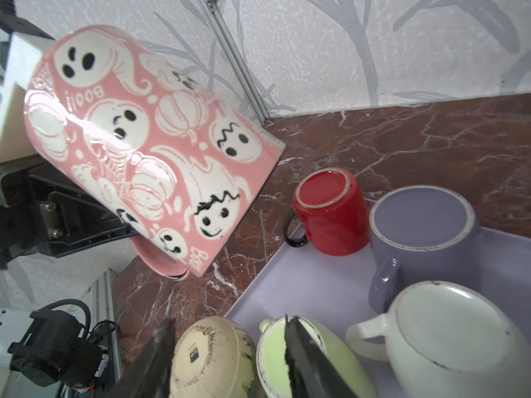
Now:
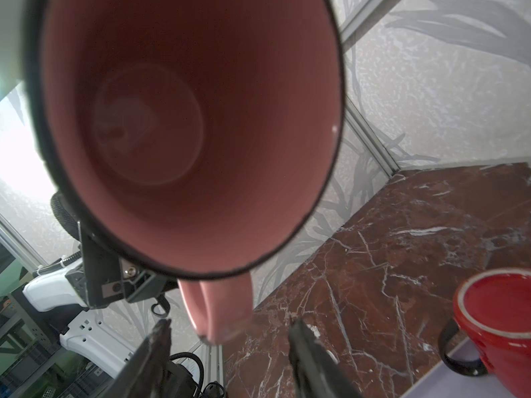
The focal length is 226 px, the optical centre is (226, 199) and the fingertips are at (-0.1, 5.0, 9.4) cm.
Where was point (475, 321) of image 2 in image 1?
[304, 204]
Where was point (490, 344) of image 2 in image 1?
[310, 216]
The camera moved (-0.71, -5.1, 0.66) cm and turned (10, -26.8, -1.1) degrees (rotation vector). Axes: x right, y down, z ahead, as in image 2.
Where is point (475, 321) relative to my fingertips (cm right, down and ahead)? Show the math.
Match in image 1: (304, 204)
Lens distortion: small, but non-square pixels can throw off triangulation
Depth ≈ 21.1 cm
Right of the camera ≈ 23.3 cm
Down from the camera ≈ 10.6 cm
From the fingertips = (right, down, depth) - fingertips = (23.3, 10.6, 21.1) - (-0.1, 5.0, 9.4) = (23.4, 5.6, 11.7) cm
Would the fingertips close on that exact spot? no
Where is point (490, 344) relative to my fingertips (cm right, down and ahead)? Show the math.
Match in image 1: (310, 216)
Lens distortion: small, but non-square pixels can throw off triangulation
Depth ≈ 19.8 cm
Right of the camera ≈ 23.2 cm
Down from the camera ≈ 11.9 cm
From the fingertips = (right, down, depth) - fingertips = (23.2, 11.9, 19.8) - (-0.1, 5.0, 9.4) = (23.3, 6.9, 10.4) cm
Would the fingertips close on that exact spot? no
